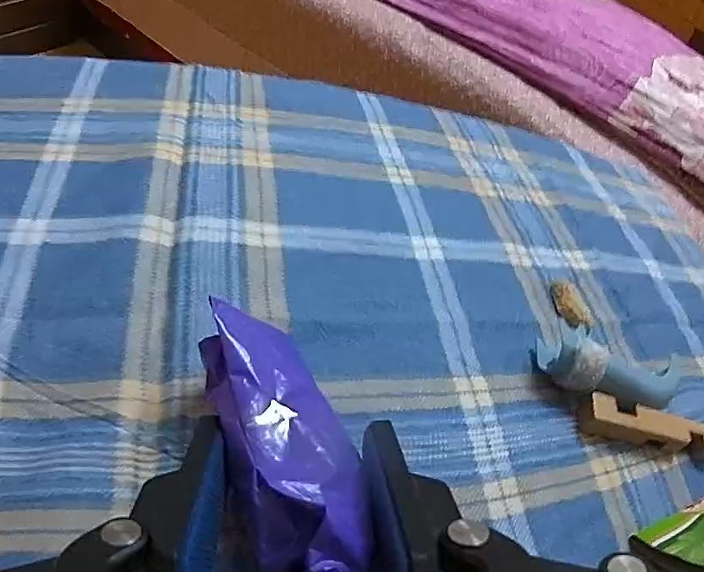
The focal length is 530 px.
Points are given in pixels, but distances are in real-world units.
Euclidean distance point x=279, y=172 to point x=365, y=411 = 0.113 metres.
sensor-to-point x=279, y=172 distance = 0.220 metres.
point x=233, y=34 depth from viewpoint = 0.931 metres.
distance camera to point x=365, y=411 = 0.154 metres.
